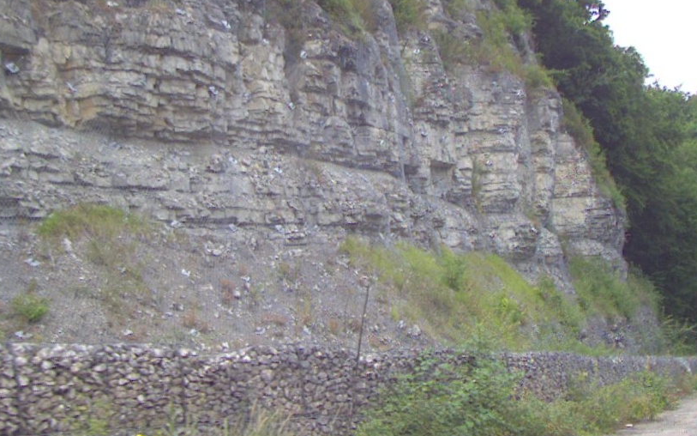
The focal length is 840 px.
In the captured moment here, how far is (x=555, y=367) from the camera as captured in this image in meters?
18.0

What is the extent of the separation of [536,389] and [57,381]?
11.0 m

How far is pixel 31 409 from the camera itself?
7.92m

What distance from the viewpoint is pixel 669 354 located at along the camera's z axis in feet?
130

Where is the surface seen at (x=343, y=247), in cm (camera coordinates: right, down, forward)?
(-16, 80, 2354)

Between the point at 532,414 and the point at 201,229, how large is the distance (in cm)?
934

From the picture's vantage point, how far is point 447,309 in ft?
81.8

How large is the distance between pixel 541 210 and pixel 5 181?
127ft

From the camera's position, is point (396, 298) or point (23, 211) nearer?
point (23, 211)

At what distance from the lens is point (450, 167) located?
37.8 m

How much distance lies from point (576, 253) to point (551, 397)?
43.1 meters

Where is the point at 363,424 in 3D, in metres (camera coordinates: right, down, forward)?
(0.20, 2.60, 10.93)

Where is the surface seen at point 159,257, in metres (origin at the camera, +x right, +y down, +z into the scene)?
(-4.06, 0.80, 18.00)

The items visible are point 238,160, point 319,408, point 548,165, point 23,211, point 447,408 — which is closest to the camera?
point 319,408

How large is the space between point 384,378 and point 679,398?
2285 centimetres

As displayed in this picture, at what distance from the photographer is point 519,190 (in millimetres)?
47225

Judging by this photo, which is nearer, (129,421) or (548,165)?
(129,421)

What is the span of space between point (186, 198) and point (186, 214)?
0.38 meters

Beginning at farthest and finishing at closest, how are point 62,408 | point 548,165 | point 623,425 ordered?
point 548,165 > point 623,425 > point 62,408

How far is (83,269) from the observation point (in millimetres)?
16026

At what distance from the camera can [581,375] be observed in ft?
65.7

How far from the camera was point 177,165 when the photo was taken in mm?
20650

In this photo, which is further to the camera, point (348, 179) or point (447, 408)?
point (348, 179)
